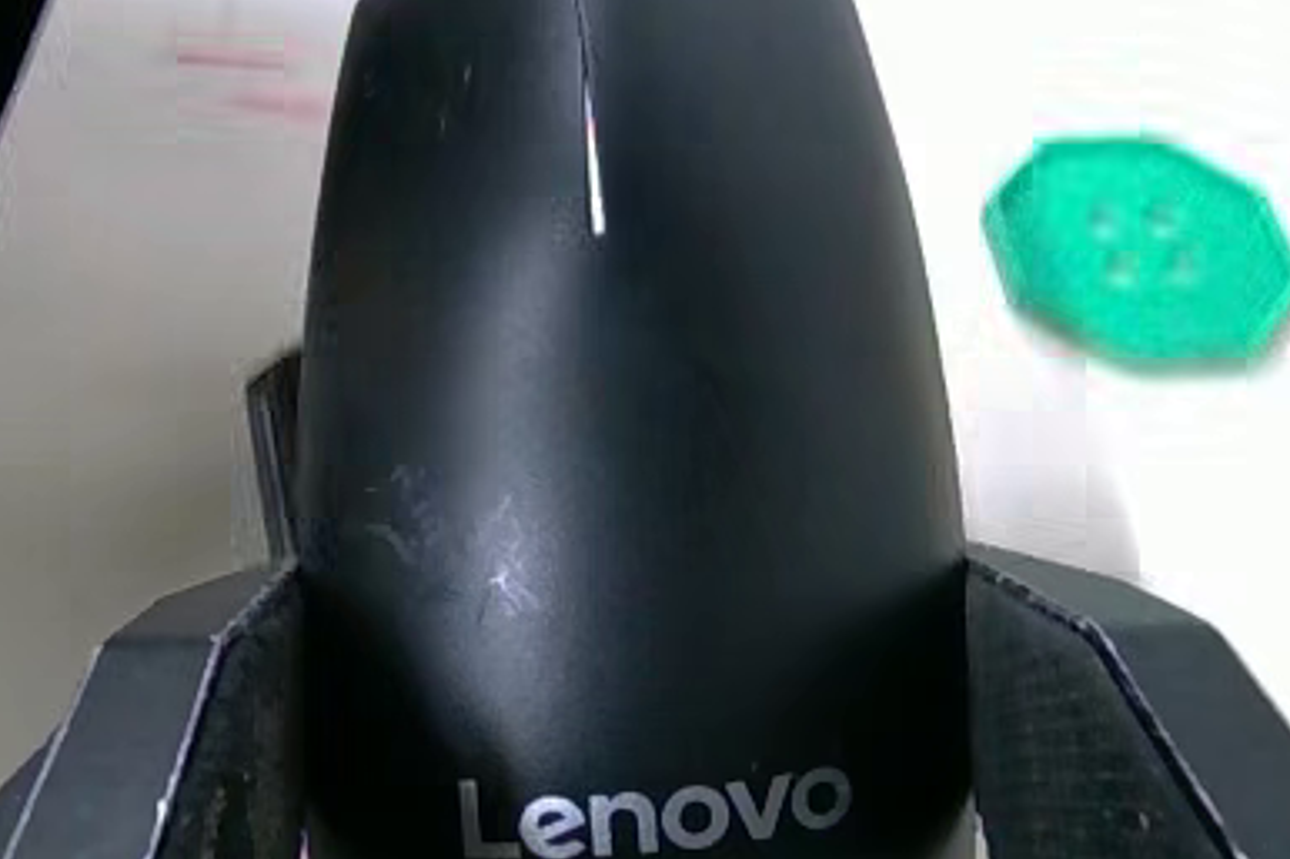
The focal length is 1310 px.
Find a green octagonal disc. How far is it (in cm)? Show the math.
Pixel: (1124, 242)
Opposite edges: (1008, 181), (1282, 326)
Apparent size = √((1282 - 1008)² + (326 - 181)²) = 310 px
Actual size ≈ 4.6 cm
Depth = focal length × actual size / apparent size = 1310 × 4.6 / 310 = 19.4 cm
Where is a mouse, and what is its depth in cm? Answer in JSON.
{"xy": [626, 536], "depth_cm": 8.7}
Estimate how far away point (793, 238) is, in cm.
9.7
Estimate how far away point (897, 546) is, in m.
0.092
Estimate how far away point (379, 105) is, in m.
0.107
